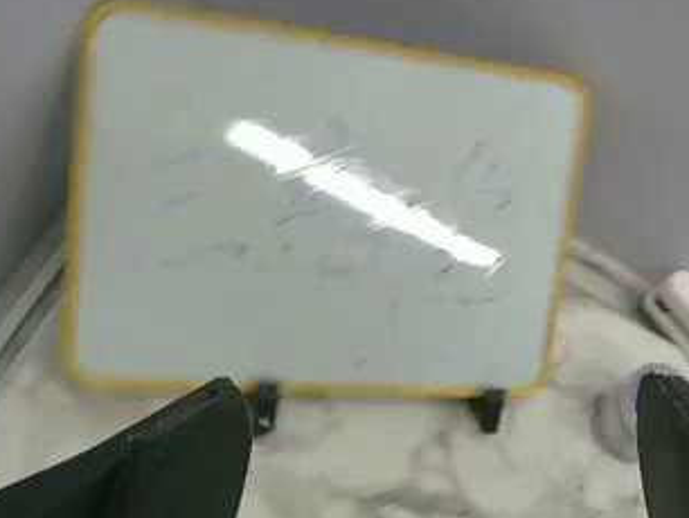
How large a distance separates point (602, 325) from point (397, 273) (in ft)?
0.648

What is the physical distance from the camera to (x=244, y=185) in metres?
0.521

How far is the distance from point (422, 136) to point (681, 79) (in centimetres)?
16.2

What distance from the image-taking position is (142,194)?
0.509 m

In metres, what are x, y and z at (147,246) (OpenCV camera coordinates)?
(-0.107, -0.007, 0.513)

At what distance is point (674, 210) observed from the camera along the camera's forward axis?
0.605 meters

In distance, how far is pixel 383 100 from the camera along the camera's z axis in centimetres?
53.1

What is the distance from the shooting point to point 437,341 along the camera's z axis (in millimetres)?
562

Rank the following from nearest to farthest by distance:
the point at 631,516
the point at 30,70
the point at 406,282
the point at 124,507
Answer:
the point at 124,507 → the point at 30,70 → the point at 406,282 → the point at 631,516

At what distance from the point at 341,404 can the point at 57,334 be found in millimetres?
176

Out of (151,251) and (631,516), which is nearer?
(151,251)

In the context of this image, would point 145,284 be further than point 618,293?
No

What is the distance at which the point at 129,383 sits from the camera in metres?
0.523

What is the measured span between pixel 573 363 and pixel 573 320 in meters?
0.035

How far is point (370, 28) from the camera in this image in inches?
23.86

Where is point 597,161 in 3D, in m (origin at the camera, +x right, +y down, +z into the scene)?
(0.178, -0.069, 0.604)

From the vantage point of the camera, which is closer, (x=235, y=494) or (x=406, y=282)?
(x=235, y=494)

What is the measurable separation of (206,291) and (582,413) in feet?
0.921

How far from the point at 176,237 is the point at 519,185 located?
211mm

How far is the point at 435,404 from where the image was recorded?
592 millimetres

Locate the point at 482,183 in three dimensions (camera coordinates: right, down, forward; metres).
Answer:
(0.088, -0.047, 0.553)

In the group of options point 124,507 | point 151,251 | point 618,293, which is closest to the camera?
point 124,507

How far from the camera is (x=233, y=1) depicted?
64.4 centimetres
